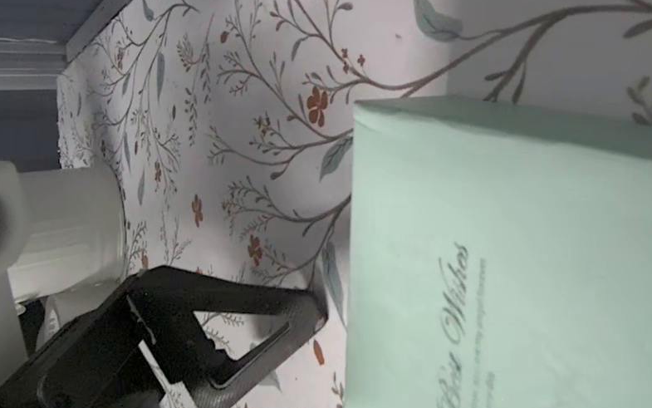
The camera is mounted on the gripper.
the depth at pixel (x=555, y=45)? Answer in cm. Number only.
12.8

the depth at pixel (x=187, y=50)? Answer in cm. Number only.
34.1

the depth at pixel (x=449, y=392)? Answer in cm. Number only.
12.3

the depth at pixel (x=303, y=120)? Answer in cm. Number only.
23.8

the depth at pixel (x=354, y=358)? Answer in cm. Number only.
15.3

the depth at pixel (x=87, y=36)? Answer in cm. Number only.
60.6

